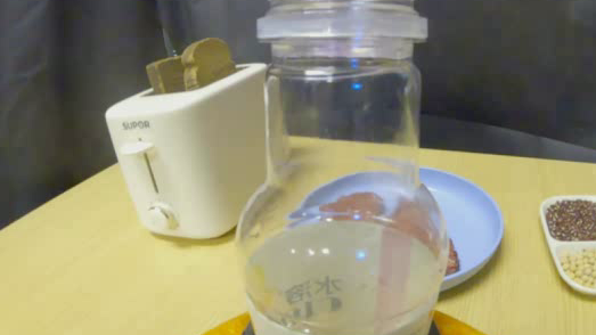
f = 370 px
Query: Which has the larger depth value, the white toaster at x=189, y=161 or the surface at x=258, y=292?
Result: The white toaster at x=189, y=161.
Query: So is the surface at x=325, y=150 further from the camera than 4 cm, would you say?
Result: Yes.
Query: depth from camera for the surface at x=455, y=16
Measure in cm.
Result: About 55.9 cm.
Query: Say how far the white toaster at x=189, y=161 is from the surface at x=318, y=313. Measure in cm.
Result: About 29.0 cm.
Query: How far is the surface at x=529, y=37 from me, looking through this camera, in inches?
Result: About 19.7 in.
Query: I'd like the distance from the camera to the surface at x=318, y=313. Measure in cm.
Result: About 8.9 cm.
